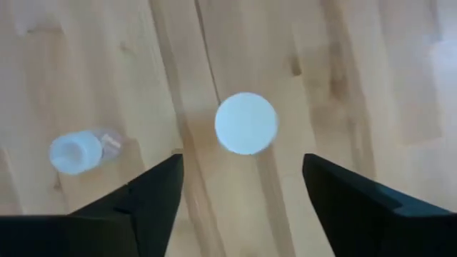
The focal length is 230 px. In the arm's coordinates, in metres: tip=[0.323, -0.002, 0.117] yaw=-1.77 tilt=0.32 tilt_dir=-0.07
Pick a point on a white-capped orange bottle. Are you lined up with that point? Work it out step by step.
White-capped orange bottle: pixel (245, 122)
Spot straight below the gripper: (244, 149)
Gap right in the picture: about 0.000 m
Gap up in the picture: about 0.019 m
Picture right, in the arm's axes = (cos(yaw), sin(yaw)) = (cos(-1.77), sin(-1.77)) = (-0.198, -0.980)
Picture up, in the arm's axes = (-sin(yaw), cos(yaw)) = (0.980, -0.198)
Move = gap right * picture right + gap up * picture up = 0.000 * (-0.198, -0.980) + 0.019 * (0.980, -0.198) = (0.019, -0.004) m
New position = tip + move = (0.323, -0.002) + (0.019, -0.004) = (0.342, -0.006) m
Distance to move = sqrt(0.019^2 + (-0.004)^2) = 0.019 m
Lined up (within 0.02 m)? 0.019 < 0.02, so yes
